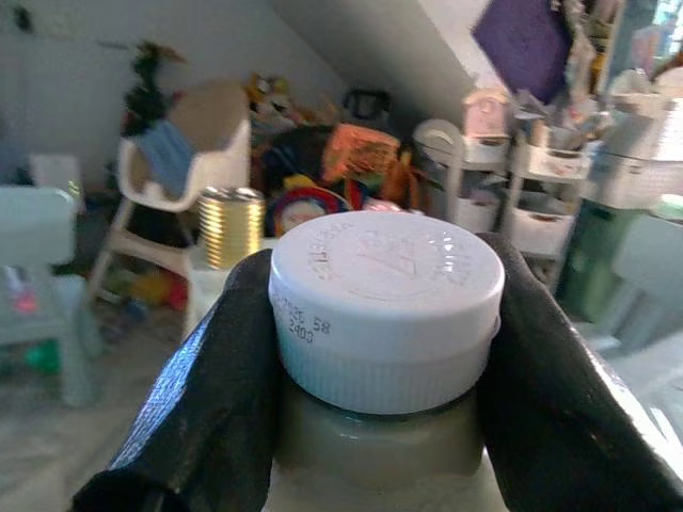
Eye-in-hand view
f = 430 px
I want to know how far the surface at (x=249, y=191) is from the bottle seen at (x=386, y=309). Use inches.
39.5
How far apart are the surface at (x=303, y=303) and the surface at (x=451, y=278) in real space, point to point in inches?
0.9
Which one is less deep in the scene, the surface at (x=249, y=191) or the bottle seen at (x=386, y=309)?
bottle seen at (x=386, y=309)
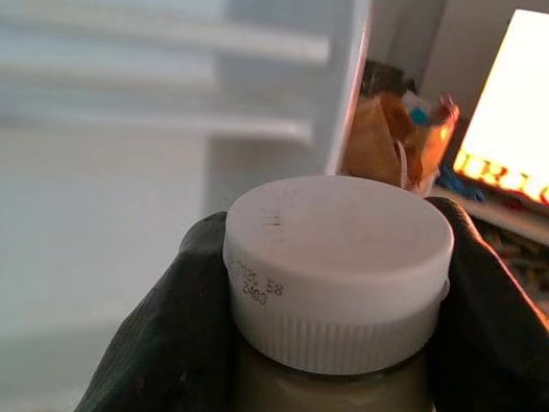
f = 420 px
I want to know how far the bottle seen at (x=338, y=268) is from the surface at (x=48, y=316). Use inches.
12.2
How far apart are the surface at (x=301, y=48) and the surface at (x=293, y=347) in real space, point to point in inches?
8.1
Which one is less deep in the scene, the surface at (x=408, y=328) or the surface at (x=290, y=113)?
surface at (x=408, y=328)
